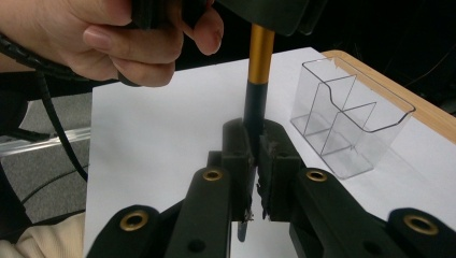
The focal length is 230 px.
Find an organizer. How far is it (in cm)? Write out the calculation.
Position in the image: (352, 137)
Endpoints: (297, 89), (387, 149)
Size in the image = √((387 - 297)² + (149 - 89)²) = 108 px
Real size ≈ 13.2 cm
Depth = focal length · real size / size in the image = 230 · 13.2 / 108 = 28.1 cm
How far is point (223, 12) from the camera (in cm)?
111.0
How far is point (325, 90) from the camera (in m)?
0.280
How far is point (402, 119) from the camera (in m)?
0.242
